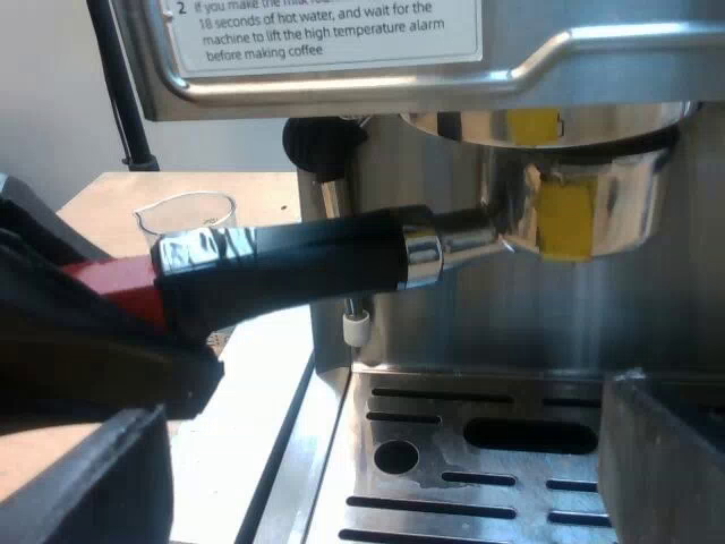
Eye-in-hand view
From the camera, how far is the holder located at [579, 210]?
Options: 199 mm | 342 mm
199 mm
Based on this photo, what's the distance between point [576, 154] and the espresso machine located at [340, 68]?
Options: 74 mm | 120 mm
74 mm
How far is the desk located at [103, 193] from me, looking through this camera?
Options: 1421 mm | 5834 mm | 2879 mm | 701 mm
701 mm
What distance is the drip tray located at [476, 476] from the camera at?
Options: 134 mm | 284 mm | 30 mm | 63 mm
284 mm
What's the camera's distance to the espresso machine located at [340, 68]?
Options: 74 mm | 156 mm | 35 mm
156 mm
